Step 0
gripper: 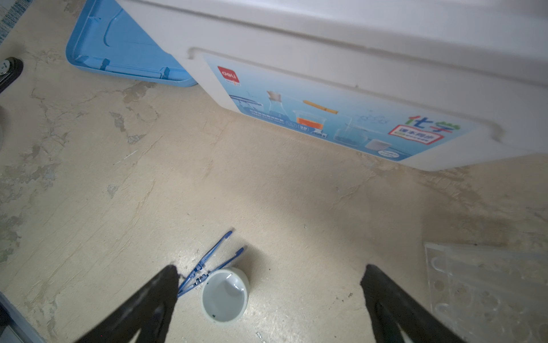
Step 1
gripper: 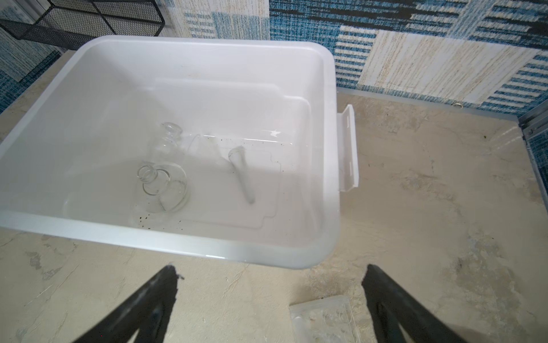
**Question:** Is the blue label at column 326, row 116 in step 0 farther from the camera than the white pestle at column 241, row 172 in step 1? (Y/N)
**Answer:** N

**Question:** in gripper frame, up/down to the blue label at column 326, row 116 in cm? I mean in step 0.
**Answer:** 5 cm up

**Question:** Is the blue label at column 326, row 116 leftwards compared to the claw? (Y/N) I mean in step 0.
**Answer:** N

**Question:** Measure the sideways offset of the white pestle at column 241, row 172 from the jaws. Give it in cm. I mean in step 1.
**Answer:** 5 cm to the left

